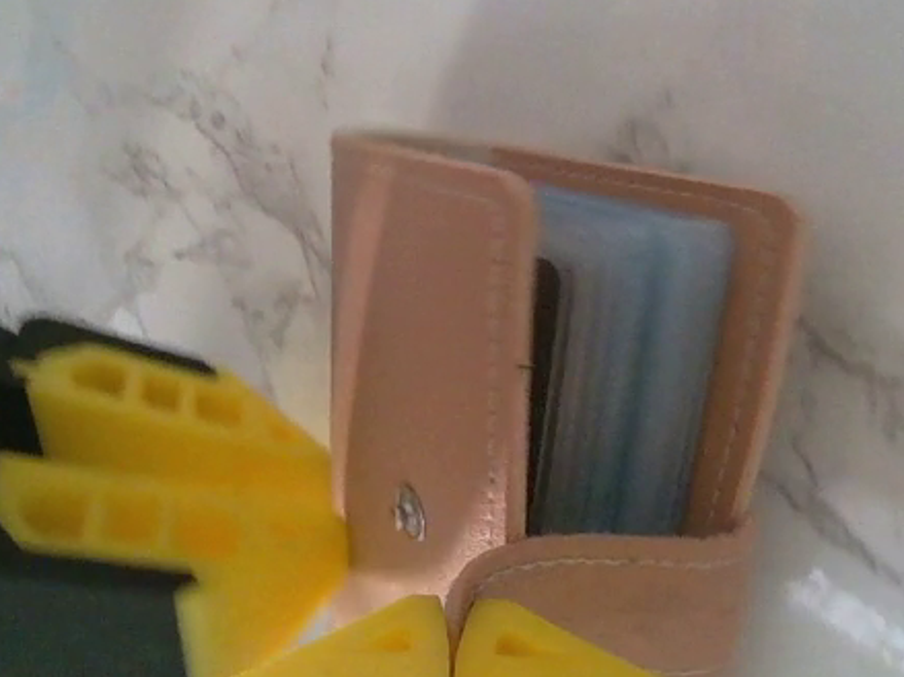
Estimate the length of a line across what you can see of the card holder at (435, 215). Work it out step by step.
True size ≈ 7.0 cm
Edges: (334, 371), (762, 444)
Size in the image = sqrt((762 - 334)^2 + (444 - 371)^2) = 434 px
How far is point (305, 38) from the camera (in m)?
0.169
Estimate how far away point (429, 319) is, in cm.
11.1
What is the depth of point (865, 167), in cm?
10.3
